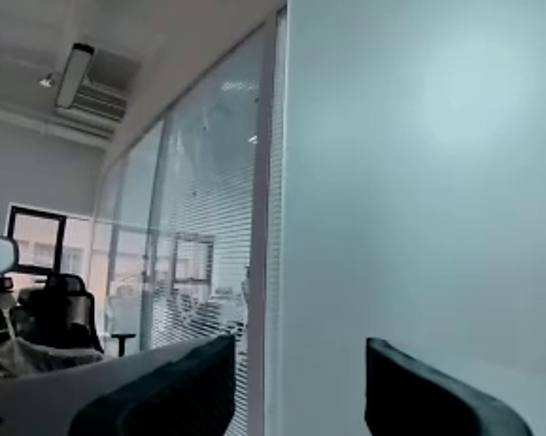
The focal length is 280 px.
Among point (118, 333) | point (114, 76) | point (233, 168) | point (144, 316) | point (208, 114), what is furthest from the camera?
point (114, 76)

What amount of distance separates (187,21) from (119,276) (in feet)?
7.759

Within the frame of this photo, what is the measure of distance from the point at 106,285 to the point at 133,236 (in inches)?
36.73

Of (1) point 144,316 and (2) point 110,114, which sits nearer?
(1) point 144,316

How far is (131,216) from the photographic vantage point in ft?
7.647

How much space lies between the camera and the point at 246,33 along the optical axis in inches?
54.25

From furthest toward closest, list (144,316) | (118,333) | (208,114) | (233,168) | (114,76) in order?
1. (114,76)
2. (118,333)
3. (144,316)
4. (208,114)
5. (233,168)

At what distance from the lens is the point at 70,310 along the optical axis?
1983 mm

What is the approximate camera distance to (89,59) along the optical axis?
6.875ft

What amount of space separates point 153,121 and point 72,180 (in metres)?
2.476

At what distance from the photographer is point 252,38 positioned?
4.370ft

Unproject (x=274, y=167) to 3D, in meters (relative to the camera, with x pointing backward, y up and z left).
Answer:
(-1.041, 0.188, -0.005)

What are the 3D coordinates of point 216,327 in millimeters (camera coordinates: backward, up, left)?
(-1181, -464, 243)

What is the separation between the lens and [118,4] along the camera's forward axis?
7.764 ft

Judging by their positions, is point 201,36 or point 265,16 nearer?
point 265,16

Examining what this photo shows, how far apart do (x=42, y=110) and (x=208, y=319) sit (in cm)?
409.0

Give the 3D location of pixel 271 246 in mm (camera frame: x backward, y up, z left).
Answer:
(-997, -99, 7)

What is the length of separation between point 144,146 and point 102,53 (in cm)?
189.7

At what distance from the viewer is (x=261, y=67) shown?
1.218m

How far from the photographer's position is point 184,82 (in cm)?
191.7

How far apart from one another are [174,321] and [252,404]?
705mm

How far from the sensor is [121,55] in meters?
3.125

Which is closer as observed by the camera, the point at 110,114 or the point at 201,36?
the point at 201,36
